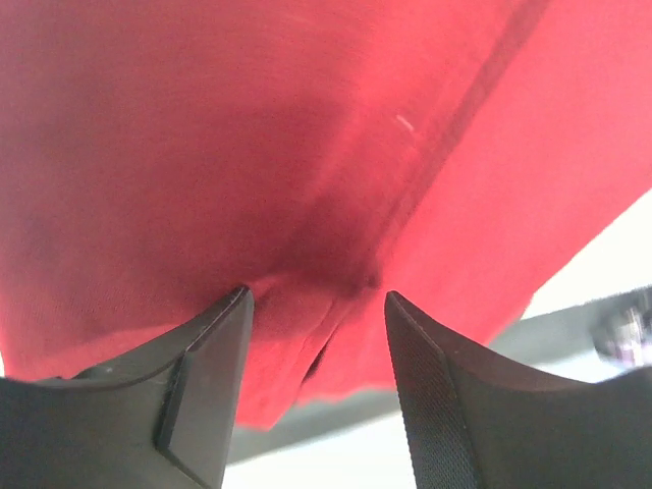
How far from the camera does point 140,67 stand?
78 mm

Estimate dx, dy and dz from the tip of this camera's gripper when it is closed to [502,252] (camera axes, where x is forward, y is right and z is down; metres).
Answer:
(0.020, 0.080, -0.016)

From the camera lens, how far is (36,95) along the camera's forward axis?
0.076m

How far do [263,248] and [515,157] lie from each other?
0.292 ft

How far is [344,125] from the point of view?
0.343 feet

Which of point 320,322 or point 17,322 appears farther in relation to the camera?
point 320,322

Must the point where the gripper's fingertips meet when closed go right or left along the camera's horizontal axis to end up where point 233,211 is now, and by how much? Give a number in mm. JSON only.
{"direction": "left", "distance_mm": 22}

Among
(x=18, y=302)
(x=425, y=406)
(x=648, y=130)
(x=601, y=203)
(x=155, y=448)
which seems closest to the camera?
(x=155, y=448)

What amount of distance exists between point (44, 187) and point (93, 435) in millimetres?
63

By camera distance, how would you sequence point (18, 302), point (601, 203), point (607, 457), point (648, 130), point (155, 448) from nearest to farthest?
1. point (607, 457)
2. point (155, 448)
3. point (18, 302)
4. point (648, 130)
5. point (601, 203)

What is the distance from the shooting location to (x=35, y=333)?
12.1 cm

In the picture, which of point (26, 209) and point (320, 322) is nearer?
point (26, 209)

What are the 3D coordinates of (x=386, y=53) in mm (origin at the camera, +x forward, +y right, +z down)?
(94, 16, -46)

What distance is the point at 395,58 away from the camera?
0.312 ft

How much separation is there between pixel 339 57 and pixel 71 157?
0.208 feet

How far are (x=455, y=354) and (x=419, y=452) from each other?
2.9 centimetres

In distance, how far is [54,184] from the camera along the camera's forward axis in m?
0.090

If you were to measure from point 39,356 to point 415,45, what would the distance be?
144 mm

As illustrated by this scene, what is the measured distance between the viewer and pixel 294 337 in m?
0.163

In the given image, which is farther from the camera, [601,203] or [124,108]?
[601,203]

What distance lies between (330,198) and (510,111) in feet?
0.195

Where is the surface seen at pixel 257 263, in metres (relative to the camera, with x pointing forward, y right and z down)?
(0.131, -0.020, 0.005)

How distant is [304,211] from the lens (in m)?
0.120

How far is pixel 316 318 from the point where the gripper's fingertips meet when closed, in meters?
0.014

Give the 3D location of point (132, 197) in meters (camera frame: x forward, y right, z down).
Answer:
(0.099, -0.046, -0.013)

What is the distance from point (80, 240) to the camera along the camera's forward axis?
4.04 inches

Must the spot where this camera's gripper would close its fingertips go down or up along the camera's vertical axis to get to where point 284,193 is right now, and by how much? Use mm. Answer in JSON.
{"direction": "up", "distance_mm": 34}
